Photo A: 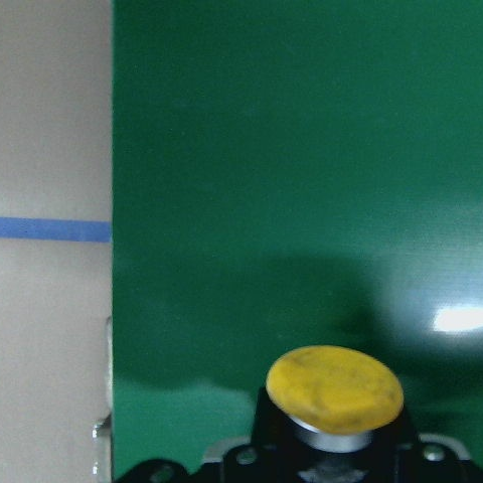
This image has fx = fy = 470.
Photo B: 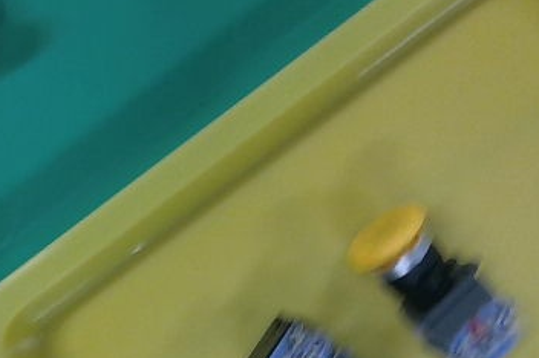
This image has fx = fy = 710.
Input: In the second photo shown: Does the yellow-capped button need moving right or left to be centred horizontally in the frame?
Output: left
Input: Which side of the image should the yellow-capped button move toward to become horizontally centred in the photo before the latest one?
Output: left
